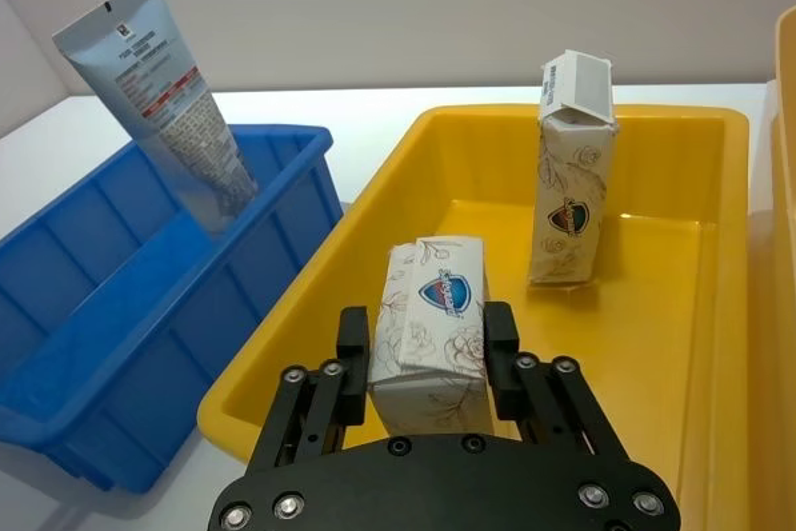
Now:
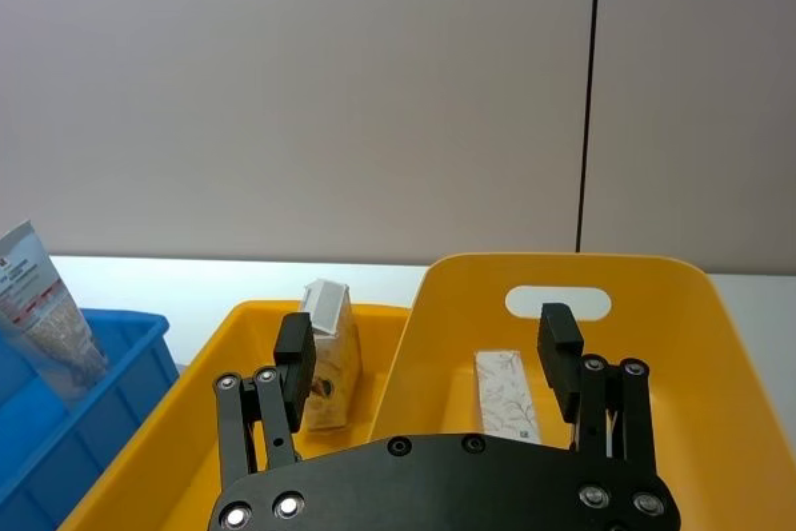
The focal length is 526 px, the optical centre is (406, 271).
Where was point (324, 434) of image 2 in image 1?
[563, 289]
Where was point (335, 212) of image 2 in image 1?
[544, 2]
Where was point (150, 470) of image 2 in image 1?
[324, 319]
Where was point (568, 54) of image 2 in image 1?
out of view
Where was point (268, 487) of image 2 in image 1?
on the gripper
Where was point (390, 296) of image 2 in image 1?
hidden
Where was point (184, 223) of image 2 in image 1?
[337, 38]
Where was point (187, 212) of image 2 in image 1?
[341, 21]
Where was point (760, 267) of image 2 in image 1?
out of view
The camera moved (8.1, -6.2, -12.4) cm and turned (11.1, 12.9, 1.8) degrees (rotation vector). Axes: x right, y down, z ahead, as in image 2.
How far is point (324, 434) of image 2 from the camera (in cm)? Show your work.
Same point in image 1: (563, 289)
Lens distortion: small
Without the rotation = (563, 289) rotated by (-11.1, -12.9, -1.8) degrees = (444, 387)
Parallax in x = 444 - 324 = 120 px
Pixels from centre = 444 - 406 = 38 px
Depth = (focal length × move right - pixels from centre × move ahead) / parallax = (526 × 8.1 - 38 × (-12.4)) / 120 = (4260.6 - (-471.2)) / 120 = 4731.8 / 120 = 39.4 cm
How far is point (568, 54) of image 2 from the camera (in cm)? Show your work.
Same point in image 1: out of view, so can't triangulate
Estimated depth ≈ 42.0 cm
